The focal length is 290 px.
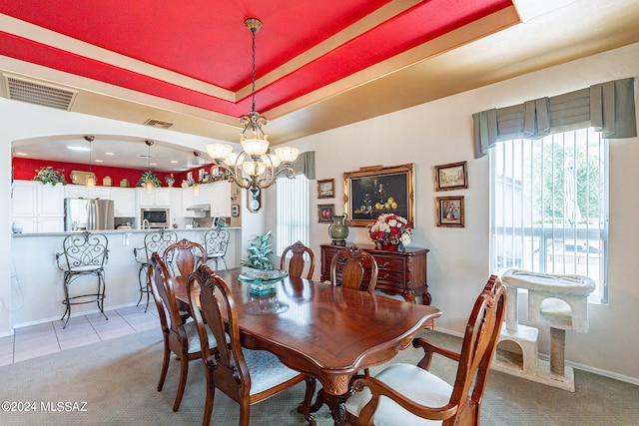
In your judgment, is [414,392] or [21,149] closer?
[414,392]

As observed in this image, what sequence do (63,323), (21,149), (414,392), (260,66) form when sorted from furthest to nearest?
(21,149)
(63,323)
(260,66)
(414,392)

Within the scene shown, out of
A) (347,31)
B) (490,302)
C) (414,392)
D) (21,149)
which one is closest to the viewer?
(490,302)

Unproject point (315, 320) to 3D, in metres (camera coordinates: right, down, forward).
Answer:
(-0.03, 0.62, 1.68)

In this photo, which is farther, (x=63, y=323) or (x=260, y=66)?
(x=63, y=323)

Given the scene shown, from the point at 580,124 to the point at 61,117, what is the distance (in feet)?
18.0

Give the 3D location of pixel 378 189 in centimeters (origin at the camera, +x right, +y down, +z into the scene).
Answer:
(79, -32, 391)

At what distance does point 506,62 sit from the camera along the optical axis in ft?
8.45

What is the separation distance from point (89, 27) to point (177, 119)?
1.56m

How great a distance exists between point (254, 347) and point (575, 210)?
9.54 ft

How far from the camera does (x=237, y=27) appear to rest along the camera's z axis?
2.45 m

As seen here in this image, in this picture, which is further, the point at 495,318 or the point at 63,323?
the point at 63,323

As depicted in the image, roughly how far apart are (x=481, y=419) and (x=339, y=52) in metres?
2.99

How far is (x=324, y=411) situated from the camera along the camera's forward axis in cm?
200

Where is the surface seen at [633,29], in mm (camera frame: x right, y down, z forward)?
(2276, -1332, 2125)

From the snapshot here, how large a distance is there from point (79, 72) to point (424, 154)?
374 cm

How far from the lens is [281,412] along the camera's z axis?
1.98 metres

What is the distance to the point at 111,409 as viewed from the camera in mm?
2021

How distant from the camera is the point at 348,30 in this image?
244 cm

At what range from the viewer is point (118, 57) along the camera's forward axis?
285 centimetres

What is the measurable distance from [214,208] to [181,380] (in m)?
5.35

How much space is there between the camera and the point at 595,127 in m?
2.37

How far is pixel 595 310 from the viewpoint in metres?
2.47
